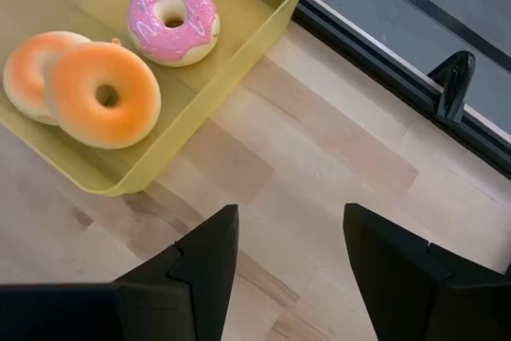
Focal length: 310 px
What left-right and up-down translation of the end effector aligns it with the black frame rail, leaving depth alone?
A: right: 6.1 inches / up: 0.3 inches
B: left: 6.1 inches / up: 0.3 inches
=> A
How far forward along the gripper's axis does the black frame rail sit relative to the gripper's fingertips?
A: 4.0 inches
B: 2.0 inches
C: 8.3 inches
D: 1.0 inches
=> C
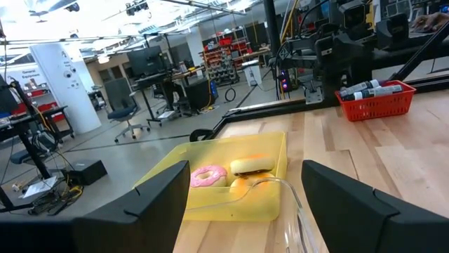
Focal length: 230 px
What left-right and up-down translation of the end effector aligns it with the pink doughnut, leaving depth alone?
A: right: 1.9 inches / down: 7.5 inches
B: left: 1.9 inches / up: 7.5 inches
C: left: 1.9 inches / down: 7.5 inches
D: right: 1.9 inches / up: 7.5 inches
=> C
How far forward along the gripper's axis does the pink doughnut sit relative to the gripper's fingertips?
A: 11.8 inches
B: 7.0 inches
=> A
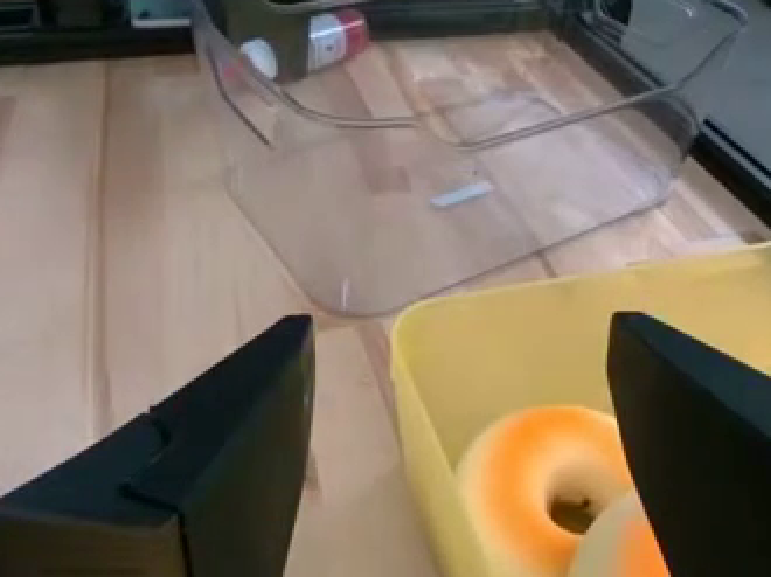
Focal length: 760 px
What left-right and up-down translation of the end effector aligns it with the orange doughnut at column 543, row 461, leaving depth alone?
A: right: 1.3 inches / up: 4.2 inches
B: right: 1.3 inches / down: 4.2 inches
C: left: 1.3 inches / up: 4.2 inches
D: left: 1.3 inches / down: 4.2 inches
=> B
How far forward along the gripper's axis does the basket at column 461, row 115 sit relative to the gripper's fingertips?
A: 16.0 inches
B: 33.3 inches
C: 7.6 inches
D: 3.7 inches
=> A
